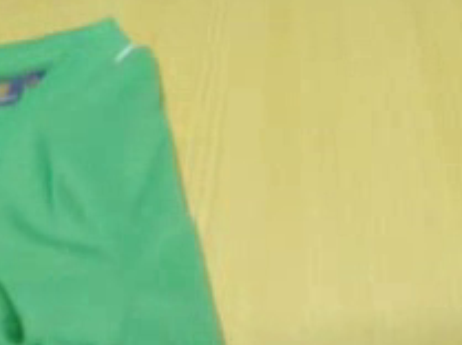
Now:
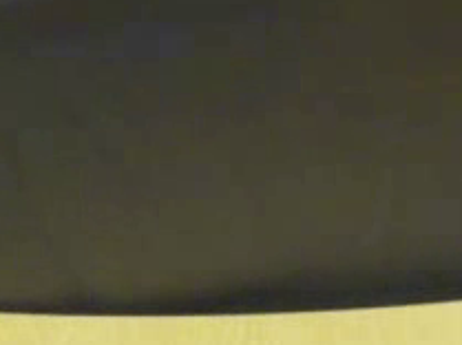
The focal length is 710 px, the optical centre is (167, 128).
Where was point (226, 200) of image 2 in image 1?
out of view
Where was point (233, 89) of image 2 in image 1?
out of view
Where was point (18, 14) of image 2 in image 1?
out of view
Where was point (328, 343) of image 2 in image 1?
out of view
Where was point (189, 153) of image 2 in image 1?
out of view
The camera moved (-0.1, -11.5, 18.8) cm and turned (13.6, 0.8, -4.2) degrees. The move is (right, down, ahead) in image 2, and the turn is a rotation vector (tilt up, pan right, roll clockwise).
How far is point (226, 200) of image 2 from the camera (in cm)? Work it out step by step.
Match in image 1: out of view, so can't triangulate
Depth ~ 29.8 cm
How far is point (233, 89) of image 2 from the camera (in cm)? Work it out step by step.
Match in image 1: out of view, so can't triangulate
Depth ~ 26.8 cm
